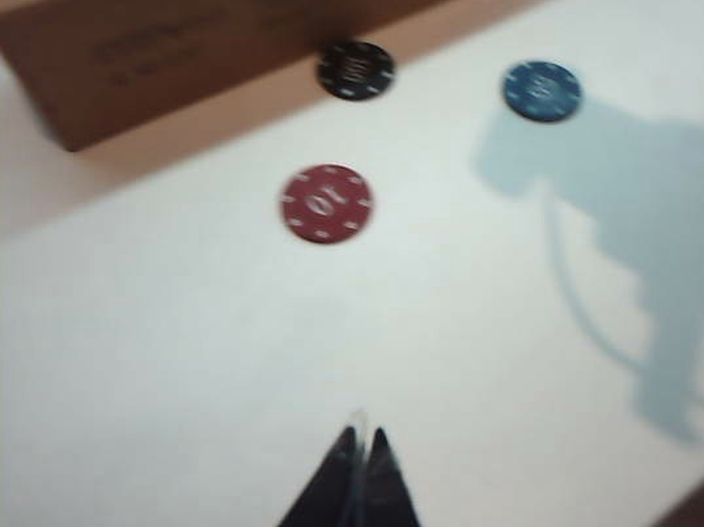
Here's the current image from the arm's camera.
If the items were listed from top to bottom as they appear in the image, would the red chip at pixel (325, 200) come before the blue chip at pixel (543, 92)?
no
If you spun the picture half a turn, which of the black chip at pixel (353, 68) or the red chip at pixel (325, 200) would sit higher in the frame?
the red chip
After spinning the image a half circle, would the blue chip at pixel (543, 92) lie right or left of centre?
left
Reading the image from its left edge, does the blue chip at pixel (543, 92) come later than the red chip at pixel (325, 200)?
yes
